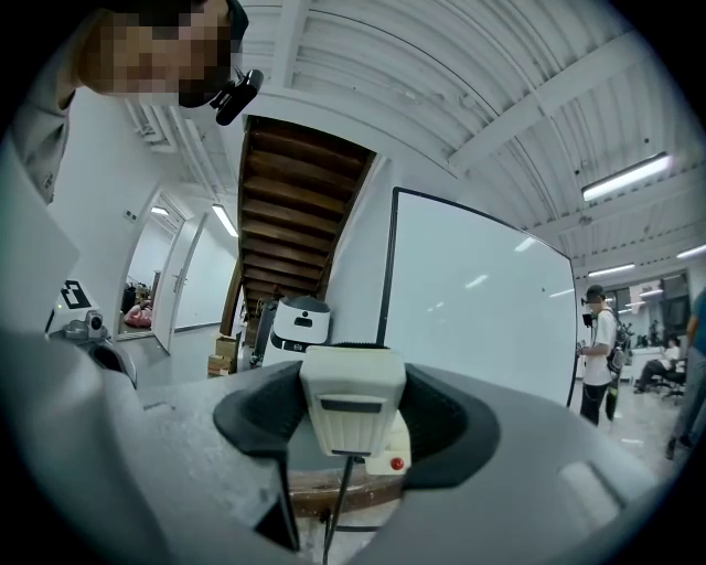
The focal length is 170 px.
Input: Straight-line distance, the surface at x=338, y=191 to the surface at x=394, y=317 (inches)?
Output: 67.1
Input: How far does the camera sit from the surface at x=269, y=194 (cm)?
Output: 162.8
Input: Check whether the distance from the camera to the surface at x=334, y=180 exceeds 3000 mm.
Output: No.
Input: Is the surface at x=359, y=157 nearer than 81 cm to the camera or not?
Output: No.
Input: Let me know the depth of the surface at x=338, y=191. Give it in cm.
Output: 171.5
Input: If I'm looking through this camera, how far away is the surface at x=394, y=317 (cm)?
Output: 44.1
